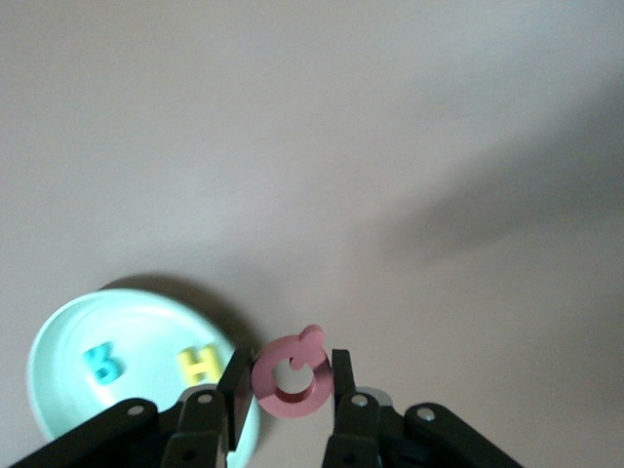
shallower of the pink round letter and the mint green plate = pink round letter
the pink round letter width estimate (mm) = 32
